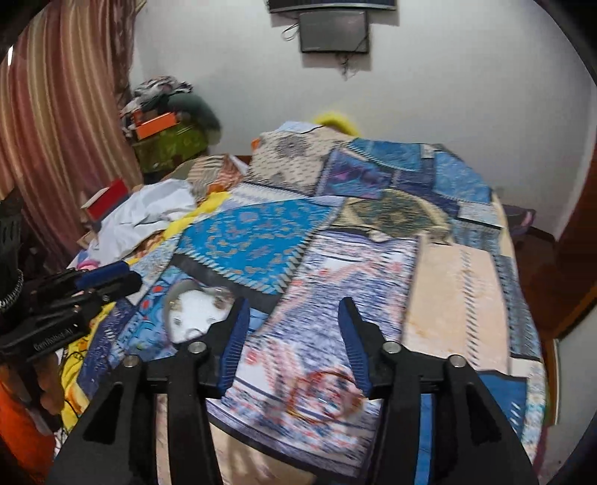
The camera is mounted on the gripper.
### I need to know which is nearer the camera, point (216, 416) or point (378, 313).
Point (216, 416)

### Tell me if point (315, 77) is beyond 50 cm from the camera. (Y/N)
Y

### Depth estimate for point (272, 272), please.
Around 33.6 cm

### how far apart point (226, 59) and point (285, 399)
Around 182.2 cm

